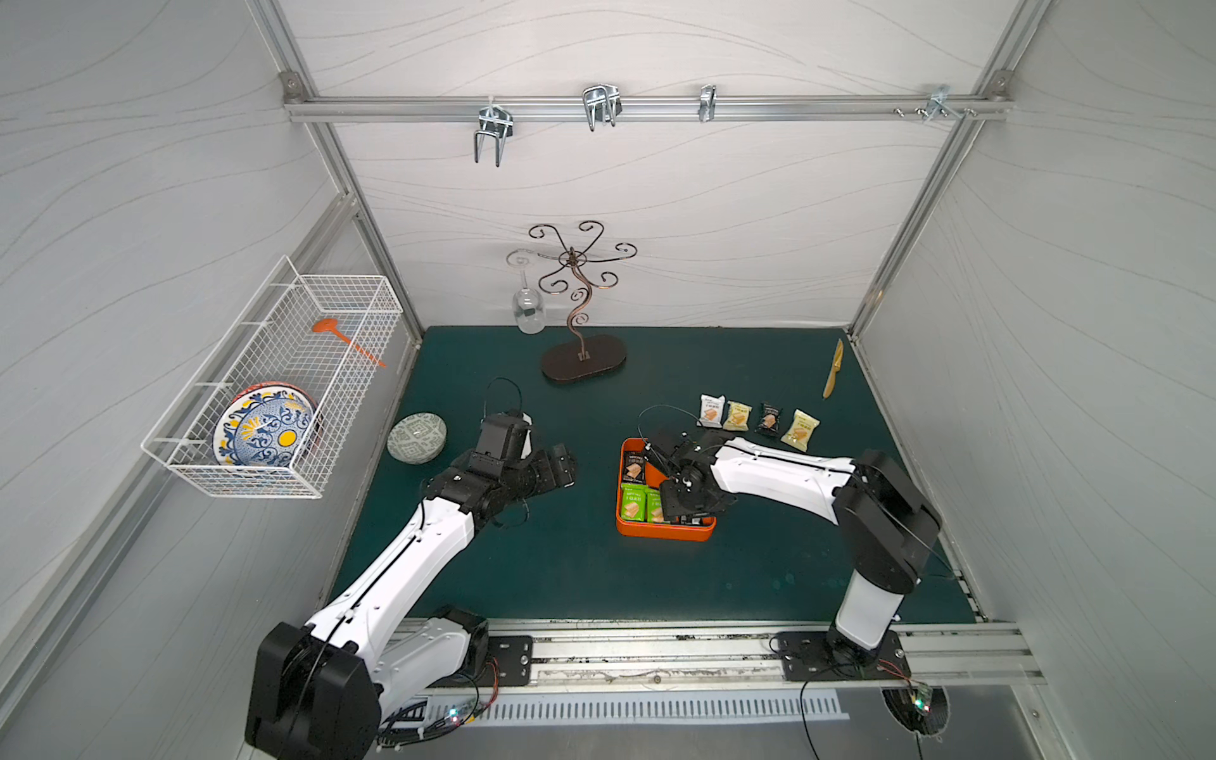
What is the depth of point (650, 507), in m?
0.890
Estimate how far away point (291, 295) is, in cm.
74.6
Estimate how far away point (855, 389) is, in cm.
112.2
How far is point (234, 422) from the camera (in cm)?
60.4
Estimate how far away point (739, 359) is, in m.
1.171
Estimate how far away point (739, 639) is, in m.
0.782
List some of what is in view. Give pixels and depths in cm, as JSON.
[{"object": "blue yellow painted plate", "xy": [268, 424], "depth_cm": 63.3}, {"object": "green patterned ceramic bowl", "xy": [416, 438], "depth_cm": 100.2}, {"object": "aluminium base rail", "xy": [760, 655], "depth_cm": 76.4}, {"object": "wooden knife", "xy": [829, 387], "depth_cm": 111.8}, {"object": "brown metal glass stand", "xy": [576, 362], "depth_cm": 114.9}, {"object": "metal single hook", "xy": [707, 107], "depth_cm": 79.8}]
